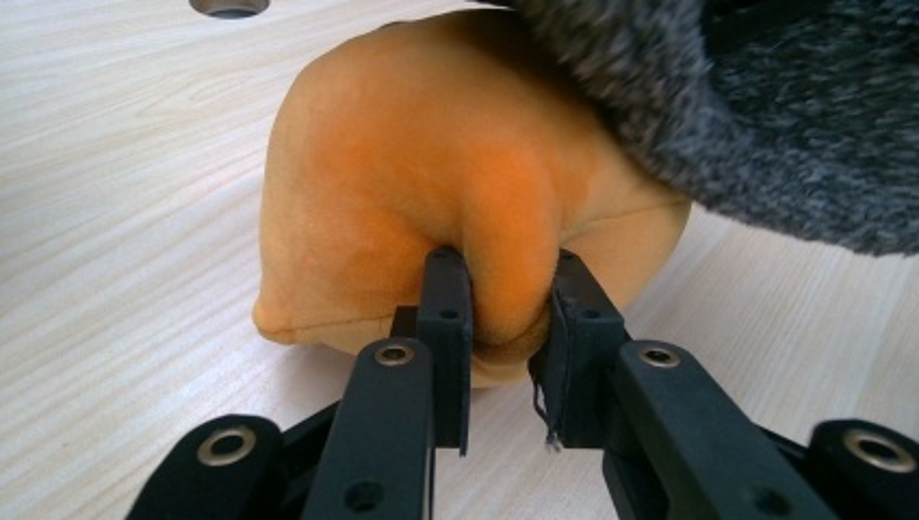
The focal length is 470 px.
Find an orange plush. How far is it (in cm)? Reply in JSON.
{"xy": [441, 146], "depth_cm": 8.8}
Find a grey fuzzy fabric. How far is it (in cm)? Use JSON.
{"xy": [774, 124], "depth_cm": 10.0}
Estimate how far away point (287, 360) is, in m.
0.169
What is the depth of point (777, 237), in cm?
25.1
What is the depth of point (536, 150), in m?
0.082
